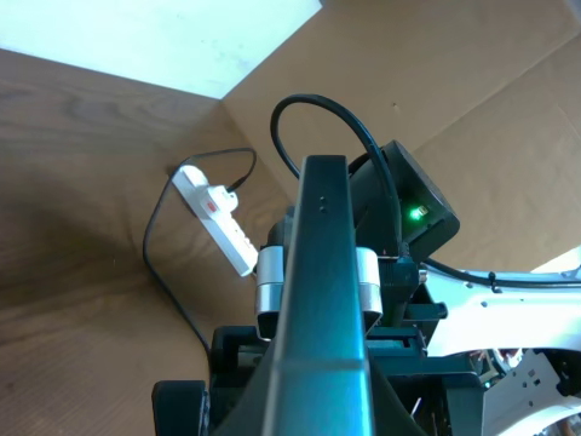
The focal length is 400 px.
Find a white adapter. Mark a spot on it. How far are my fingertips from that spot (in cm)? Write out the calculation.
Where the fingertips would meet: pixel (325, 357), depth ≈ 9.5 cm
White adapter: pixel (211, 200), depth ≈ 63.4 cm
Ahead = object depth − fingertip depth = 63.4 − 9.5 = 53.9 cm
Right of the fingertips ≈ -18.9 cm
Down from the fingertips ≈ -6.3 cm
Straight-line distance = √(ahead² + right² + down²) = √(53.9² + (-18.9)² + (-6.3)²) = 57.5 cm
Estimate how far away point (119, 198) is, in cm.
52.2
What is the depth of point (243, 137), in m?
1.07
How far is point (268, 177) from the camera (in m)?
1.04
